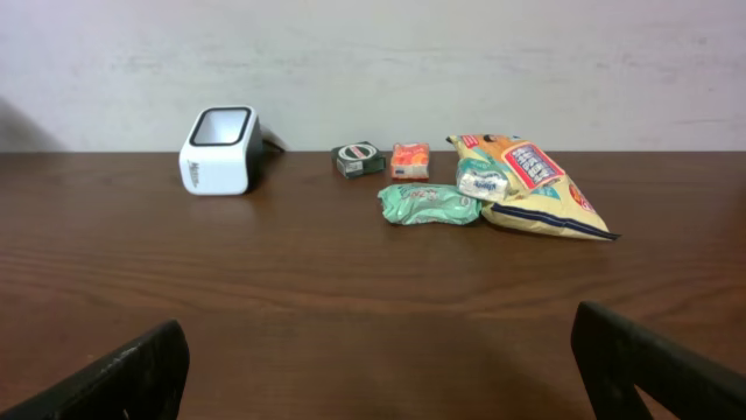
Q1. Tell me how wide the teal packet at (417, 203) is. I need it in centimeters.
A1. 4.2 centimeters

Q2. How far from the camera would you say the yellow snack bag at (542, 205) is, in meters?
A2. 0.374 meters

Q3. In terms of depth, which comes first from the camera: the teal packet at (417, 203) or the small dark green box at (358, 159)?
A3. the teal packet

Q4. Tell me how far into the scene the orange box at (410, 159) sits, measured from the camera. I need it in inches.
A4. 19.8 inches

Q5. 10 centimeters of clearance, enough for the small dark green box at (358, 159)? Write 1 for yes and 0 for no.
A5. 1

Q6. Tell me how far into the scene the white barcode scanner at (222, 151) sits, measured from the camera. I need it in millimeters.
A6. 472 millimeters

